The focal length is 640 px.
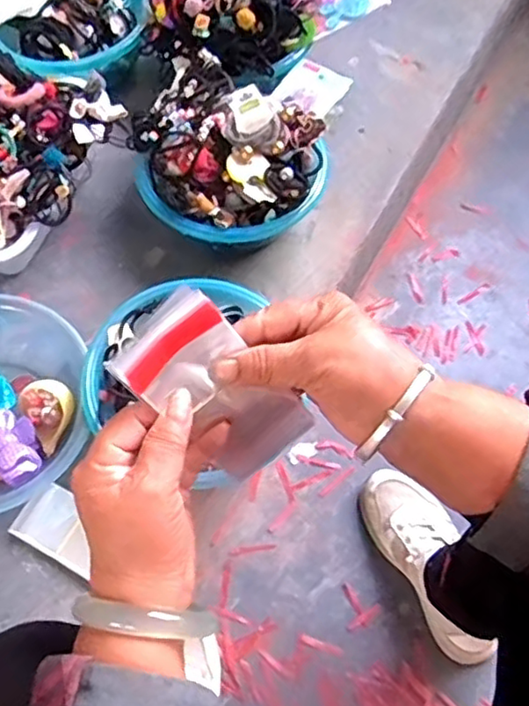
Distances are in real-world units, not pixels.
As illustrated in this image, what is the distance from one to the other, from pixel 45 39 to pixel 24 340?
16.40 inches

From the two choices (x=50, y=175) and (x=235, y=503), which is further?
(x=235, y=503)

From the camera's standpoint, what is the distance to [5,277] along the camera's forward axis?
2.546ft

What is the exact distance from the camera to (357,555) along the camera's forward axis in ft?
2.71

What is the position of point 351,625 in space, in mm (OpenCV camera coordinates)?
(106, 337, 783)

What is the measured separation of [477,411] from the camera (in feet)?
1.09

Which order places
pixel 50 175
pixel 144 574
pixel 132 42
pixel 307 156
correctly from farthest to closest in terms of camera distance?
pixel 132 42 → pixel 307 156 → pixel 50 175 → pixel 144 574

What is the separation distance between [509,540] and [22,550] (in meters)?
0.48

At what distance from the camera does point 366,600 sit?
79.8cm

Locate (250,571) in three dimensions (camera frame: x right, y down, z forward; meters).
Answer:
(-0.019, 0.280, 0.805)

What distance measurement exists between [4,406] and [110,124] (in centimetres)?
35.5

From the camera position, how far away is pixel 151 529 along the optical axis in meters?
0.31

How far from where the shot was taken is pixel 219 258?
0.80 m

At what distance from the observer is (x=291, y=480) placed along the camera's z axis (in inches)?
33.82

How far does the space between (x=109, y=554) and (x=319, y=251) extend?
1.902 ft

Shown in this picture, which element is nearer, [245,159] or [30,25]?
[245,159]

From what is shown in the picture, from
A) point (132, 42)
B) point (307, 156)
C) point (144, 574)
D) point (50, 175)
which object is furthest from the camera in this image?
point (132, 42)

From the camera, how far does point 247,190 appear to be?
72.6cm

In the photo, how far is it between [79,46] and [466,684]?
94.2 cm

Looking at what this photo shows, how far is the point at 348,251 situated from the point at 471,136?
0.50m

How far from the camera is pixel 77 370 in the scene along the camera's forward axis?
26.18 inches

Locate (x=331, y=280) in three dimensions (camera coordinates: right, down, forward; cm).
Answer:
(8.0, -8.7, 79.7)
